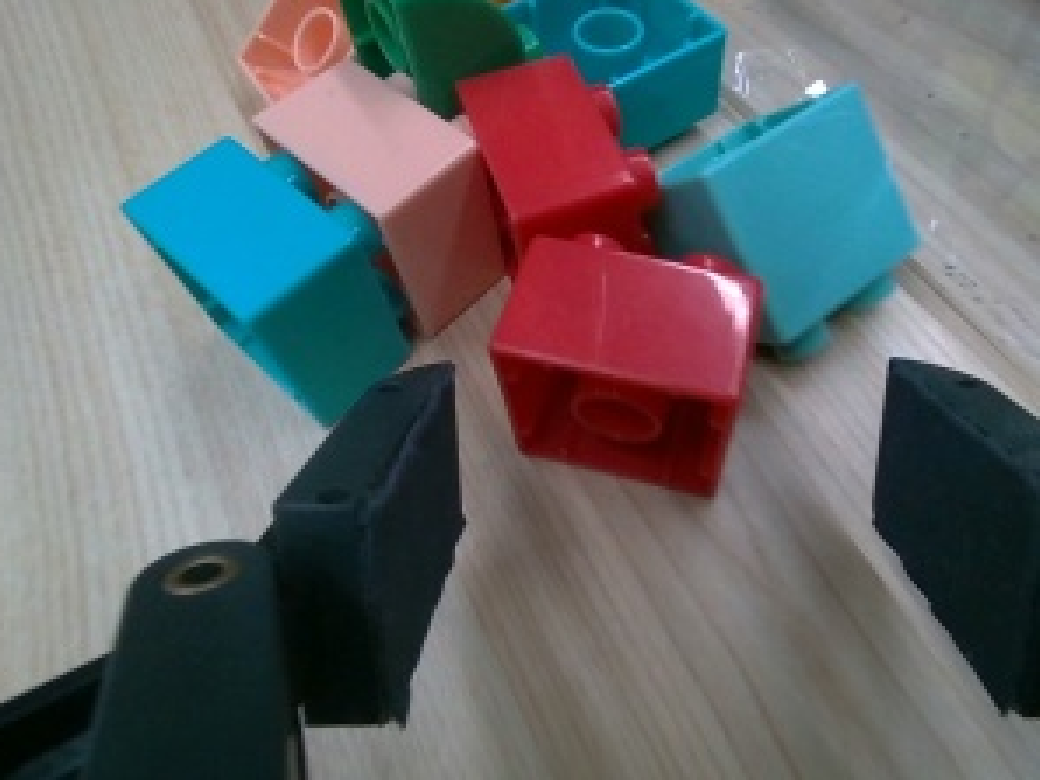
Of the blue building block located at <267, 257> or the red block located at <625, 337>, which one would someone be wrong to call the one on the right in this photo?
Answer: the blue building block
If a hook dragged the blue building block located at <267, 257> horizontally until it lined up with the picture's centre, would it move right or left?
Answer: right
